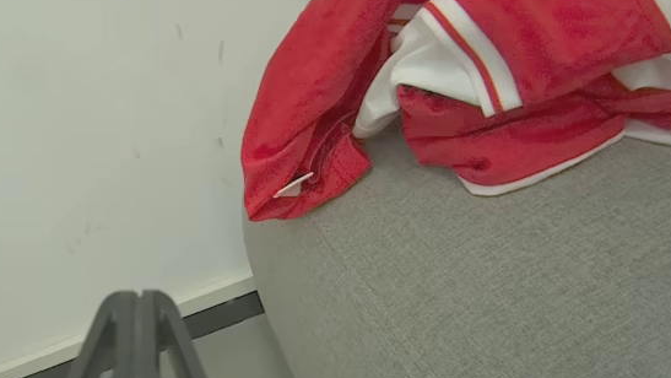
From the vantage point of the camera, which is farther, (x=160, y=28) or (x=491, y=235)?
(x=160, y=28)

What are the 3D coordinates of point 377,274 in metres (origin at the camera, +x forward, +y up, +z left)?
(0.328, -0.045, -0.021)

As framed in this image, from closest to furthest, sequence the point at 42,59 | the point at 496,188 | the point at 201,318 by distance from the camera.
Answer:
the point at 496,188
the point at 42,59
the point at 201,318

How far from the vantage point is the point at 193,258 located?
69.9 cm

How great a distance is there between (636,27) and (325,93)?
0.140m

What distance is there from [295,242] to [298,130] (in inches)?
3.09

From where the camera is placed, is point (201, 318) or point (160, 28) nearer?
point (160, 28)

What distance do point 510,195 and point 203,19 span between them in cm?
38.4

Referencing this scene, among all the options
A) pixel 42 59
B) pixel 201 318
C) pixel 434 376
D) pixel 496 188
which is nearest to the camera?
pixel 434 376

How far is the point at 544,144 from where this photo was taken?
0.318m

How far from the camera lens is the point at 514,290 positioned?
280 mm

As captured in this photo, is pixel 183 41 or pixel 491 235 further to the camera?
pixel 183 41

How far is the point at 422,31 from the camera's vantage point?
1.047ft

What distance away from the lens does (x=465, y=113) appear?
0.322 metres

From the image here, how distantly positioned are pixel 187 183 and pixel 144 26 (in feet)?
0.557

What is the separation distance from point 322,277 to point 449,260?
0.277ft

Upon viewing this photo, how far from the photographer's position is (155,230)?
667 mm

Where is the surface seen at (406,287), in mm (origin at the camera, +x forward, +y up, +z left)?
(310, -49, -34)

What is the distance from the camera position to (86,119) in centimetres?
59.1

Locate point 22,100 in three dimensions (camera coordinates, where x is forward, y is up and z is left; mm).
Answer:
(560, 96, 306)

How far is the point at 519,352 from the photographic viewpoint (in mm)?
258

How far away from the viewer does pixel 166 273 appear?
690 mm

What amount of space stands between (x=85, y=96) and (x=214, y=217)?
199 mm
